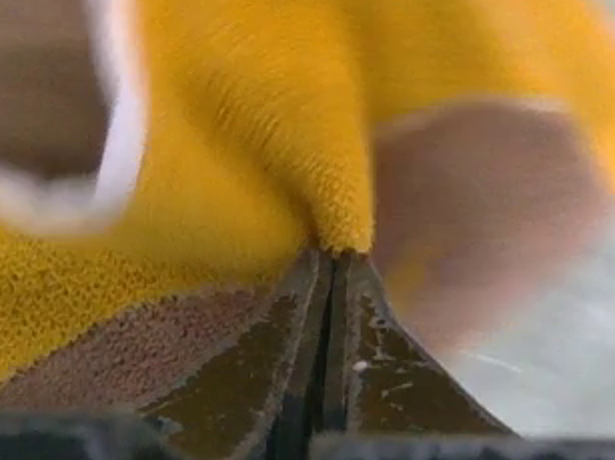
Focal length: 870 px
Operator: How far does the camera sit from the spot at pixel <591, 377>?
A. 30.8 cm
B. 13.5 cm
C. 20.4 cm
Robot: C
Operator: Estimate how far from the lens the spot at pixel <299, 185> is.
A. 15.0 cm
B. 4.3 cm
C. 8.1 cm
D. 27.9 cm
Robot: A
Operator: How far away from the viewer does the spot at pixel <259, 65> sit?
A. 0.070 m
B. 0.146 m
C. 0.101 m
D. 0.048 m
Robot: B
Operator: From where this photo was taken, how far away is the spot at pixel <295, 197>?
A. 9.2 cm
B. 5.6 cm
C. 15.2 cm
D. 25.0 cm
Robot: C
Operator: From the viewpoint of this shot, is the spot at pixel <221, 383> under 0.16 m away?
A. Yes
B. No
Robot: A
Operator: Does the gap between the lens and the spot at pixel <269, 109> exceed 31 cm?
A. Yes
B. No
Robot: B
